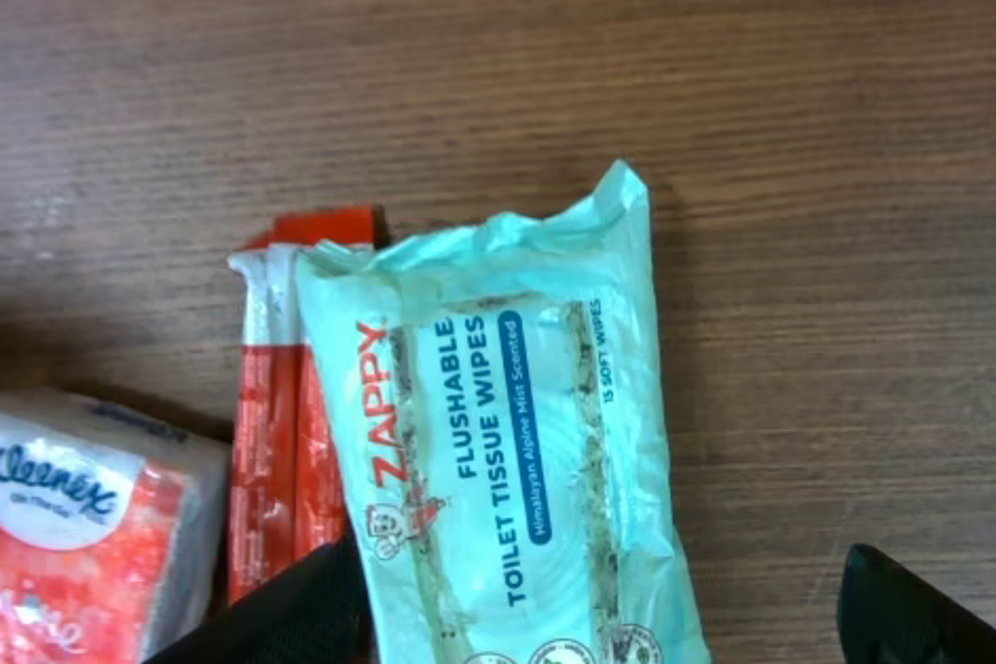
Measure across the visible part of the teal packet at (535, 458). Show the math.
Physical span ≈ 6.6 cm
Edge pixels: (346, 491), (664, 436)
Span in pixels = √((664 - 346)² + (491 - 436)²) = 323 px
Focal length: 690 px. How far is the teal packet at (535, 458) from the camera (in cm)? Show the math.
Distance from the camera = focal length · physical span / span in pixels = 690 · 6.6 / 323 = 14.1 cm
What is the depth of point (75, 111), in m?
0.17
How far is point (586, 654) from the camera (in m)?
0.14
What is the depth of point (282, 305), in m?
0.15
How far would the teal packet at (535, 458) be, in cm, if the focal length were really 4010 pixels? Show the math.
Distance from the camera = focal length · physical span / span in pixels = 4010 · 6.6 / 323 = 81.9 cm
